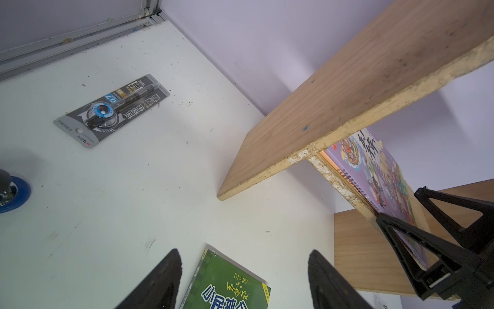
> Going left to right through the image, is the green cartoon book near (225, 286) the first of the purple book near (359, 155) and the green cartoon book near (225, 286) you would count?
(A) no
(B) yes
(B) yes
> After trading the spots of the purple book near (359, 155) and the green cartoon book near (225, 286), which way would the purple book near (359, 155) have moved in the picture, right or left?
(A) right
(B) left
(B) left
